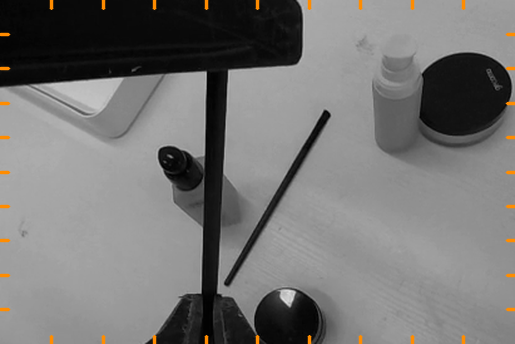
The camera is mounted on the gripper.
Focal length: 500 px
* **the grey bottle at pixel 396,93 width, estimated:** 29 mm
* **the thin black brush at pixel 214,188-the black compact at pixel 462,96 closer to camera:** the thin black brush
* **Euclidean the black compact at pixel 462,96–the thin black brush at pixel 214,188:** 282 mm
